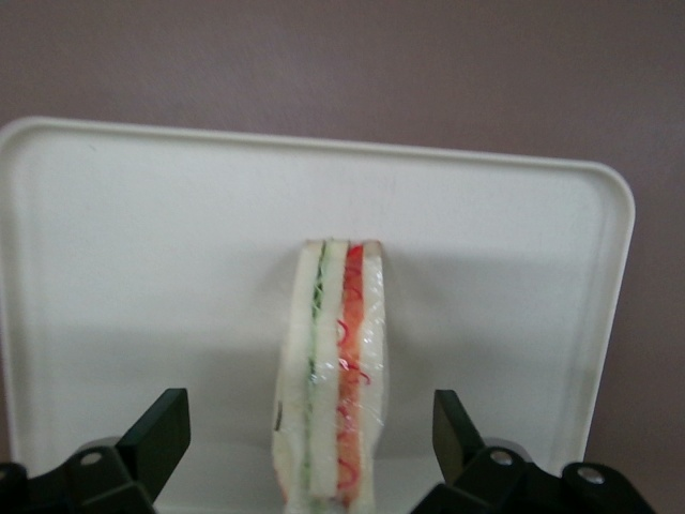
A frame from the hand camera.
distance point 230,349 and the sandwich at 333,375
0.104m
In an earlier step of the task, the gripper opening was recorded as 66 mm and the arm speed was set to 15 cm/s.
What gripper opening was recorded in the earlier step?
The recorded gripper opening was 66 mm.
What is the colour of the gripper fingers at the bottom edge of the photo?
Black
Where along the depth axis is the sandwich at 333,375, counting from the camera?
0.189m
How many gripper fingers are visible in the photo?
Two gripper fingers are visible.
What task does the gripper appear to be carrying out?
The gripper appears to be picking up a wrapped sandwich from a tray or placing it there.
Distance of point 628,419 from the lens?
0.285m
